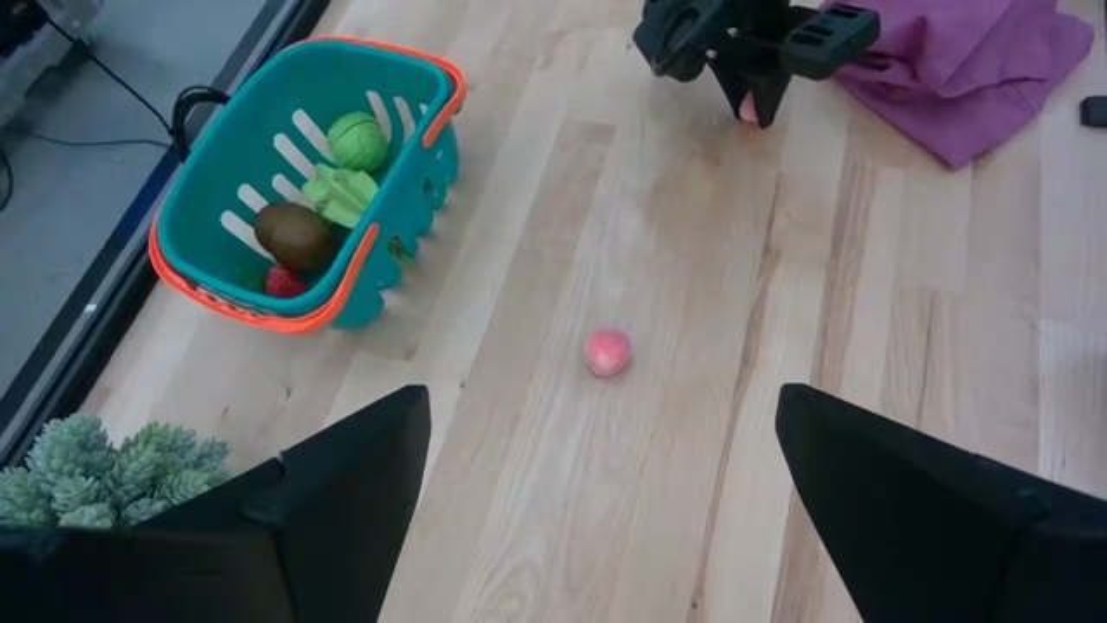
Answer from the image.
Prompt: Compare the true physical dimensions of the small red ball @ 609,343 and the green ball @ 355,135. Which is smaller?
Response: the small red ball

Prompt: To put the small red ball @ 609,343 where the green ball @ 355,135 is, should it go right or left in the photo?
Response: left

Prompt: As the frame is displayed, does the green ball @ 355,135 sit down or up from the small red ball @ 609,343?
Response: up

